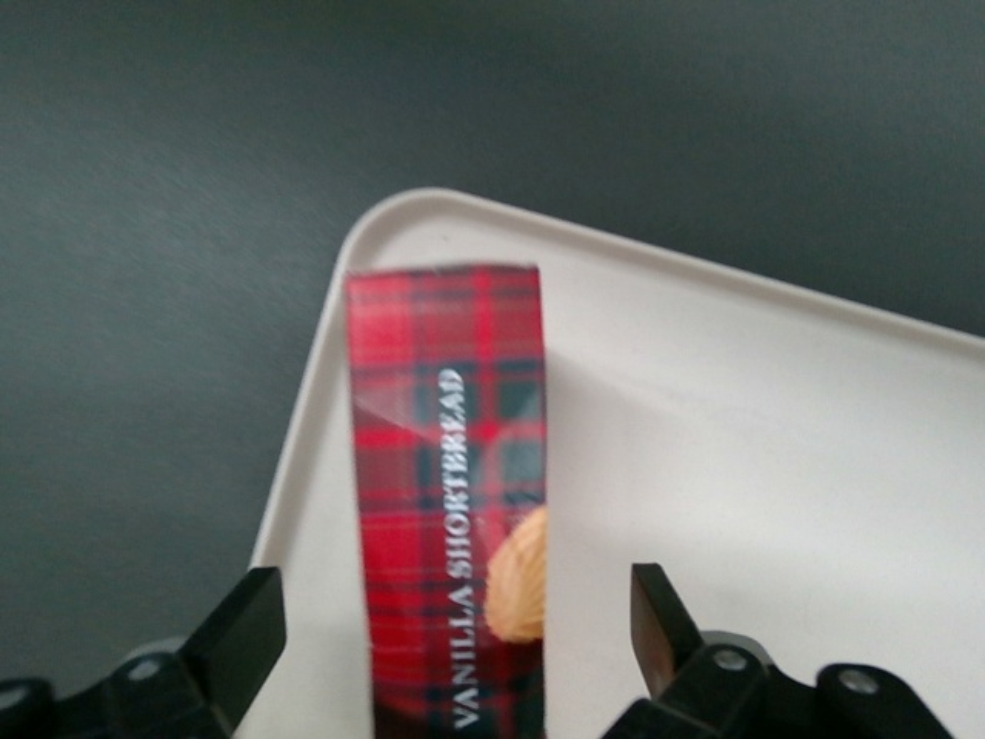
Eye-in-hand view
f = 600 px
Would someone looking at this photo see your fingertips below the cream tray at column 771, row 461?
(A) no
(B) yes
B
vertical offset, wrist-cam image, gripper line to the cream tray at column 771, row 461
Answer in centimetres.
1.0 cm up.
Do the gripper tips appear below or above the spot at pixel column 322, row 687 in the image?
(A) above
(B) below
A
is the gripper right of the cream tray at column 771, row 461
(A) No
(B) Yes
A
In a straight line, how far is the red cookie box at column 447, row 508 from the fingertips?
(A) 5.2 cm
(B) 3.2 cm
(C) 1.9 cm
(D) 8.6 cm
A
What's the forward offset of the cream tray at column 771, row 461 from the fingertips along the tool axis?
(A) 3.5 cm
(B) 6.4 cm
B
